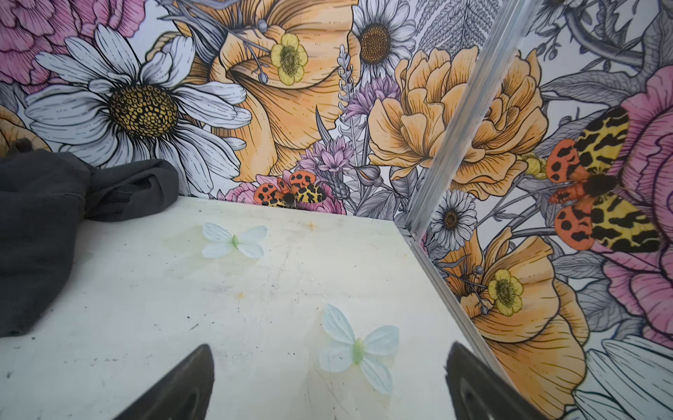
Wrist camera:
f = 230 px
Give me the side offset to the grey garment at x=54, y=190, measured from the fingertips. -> My estimate is 29.2 cm to the left.
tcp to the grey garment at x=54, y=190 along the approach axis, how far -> Looks like 18.2 cm.
